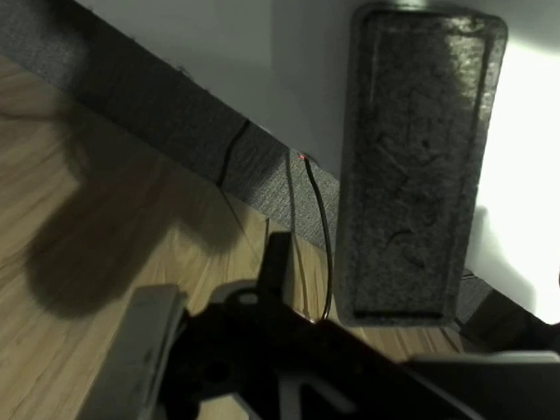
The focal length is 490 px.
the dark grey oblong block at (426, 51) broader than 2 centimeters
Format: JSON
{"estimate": true}
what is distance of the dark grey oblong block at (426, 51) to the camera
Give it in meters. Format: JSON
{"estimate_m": 0.160}
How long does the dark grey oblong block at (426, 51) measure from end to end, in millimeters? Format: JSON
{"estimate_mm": 120}
